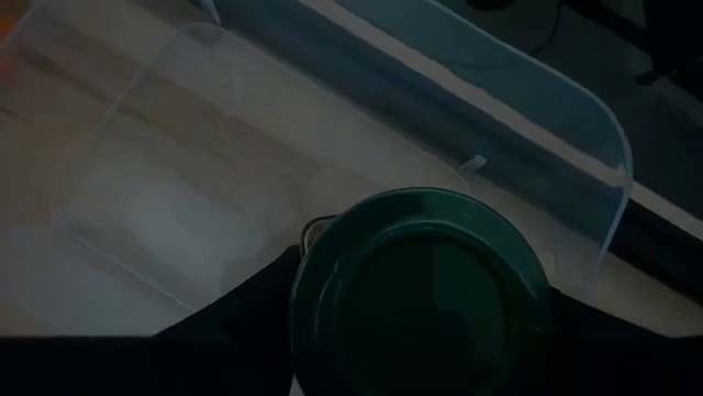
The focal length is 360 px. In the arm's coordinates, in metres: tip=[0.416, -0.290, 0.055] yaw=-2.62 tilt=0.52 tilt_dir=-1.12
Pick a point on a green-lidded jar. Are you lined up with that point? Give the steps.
Green-lidded jar: at (421, 304)
Spot straight below the gripper: (390, 261)
Error right in the picture ≈ -0.001 m
Error up in the picture ≈ -0.008 m
Picture right, in the arm's axes = (cos(yaw), sin(yaw)) = (cos(-2.62), sin(-2.62)) = (-0.867, -0.498)
Picture up, in the arm's axes = (-sin(yaw), cos(yaw)) = (0.498, -0.867)
Move = error right × picture right + error up × picture up = -0.001 × (-0.867, -0.498) + (-0.008) × (0.498, -0.867) = (-0.003, 0.007) m
New position = tip + move = (0.416, -0.290) + (-0.003, 0.007) = (0.413, -0.283) m
Length of the move = √((-0.003)² + 0.007²) = 0.008 m
Lined up (within 0.02 m)? 0.008 < 0.02, so yes
